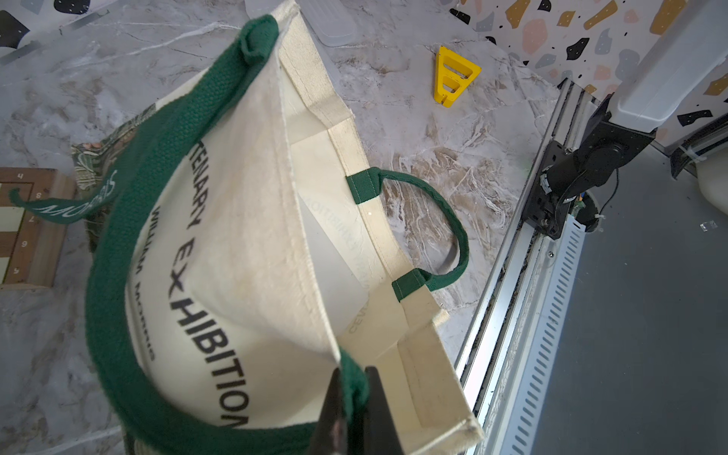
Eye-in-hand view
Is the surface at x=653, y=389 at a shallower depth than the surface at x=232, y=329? nope
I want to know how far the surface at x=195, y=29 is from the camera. 42.3 cm
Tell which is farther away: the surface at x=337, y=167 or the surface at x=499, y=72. the surface at x=499, y=72
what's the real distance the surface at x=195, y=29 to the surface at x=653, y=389 90.2 cm
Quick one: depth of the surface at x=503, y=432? 32.6 cm
